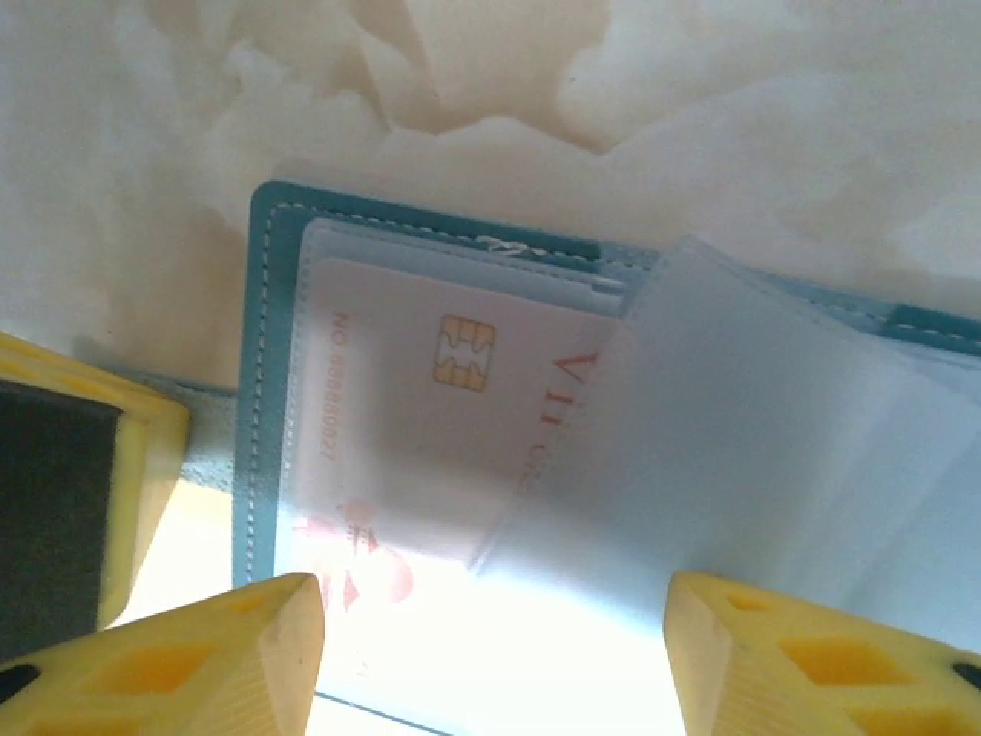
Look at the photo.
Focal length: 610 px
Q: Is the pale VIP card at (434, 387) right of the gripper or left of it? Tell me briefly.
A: Should be left.
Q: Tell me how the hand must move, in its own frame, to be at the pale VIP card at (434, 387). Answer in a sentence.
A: Shift 1.0 cm to the left, 2.6 cm up and 2.3 cm forward.
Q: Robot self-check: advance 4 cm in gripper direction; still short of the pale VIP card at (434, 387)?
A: no
